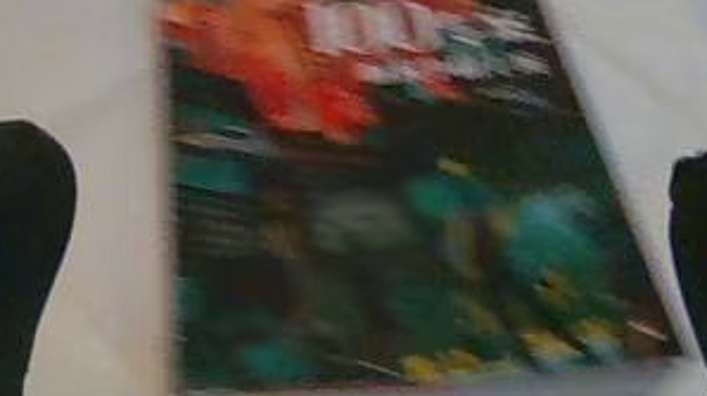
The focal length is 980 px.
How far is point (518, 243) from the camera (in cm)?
28.4
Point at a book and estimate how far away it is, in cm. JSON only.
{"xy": [402, 231], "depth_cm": 28.2}
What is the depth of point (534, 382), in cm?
26.2
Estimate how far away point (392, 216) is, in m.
0.286
